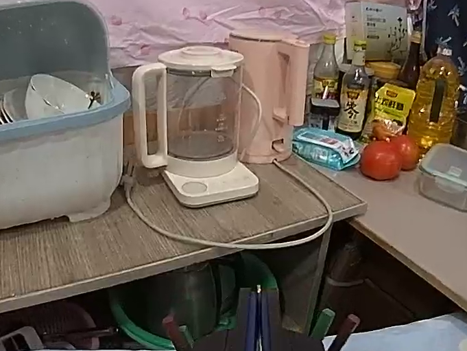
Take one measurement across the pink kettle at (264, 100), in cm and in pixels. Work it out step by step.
Physical span ≈ 23.9 cm
Endpoints: (261, 163), (269, 37)
Span in the image = √((269 - 261)² + (163 - 37)²) = 126 px
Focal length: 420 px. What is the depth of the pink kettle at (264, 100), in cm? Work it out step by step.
Distance = focal length × physical span / span in the image = 420 × 23.9 / 126 = 79.7 cm
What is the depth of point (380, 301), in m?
0.852
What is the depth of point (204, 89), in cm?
63.8
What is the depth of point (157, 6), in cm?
75.0
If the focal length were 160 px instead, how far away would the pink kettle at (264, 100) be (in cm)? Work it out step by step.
Distance = focal length × physical span / span in the image = 160 × 23.9 / 126 = 30.3 cm
